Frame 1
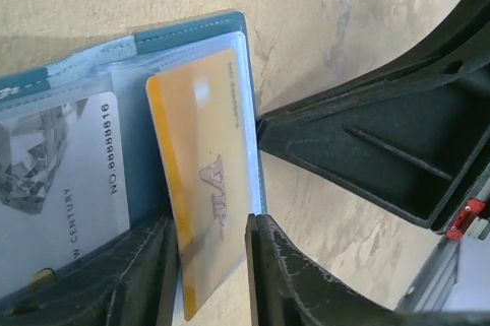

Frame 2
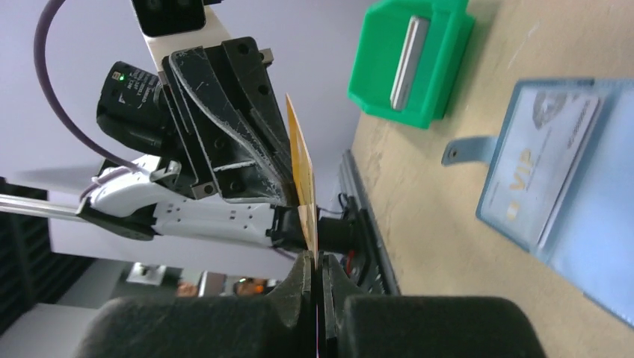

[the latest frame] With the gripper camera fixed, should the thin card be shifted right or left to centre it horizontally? left
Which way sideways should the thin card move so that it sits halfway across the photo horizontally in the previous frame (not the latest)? right
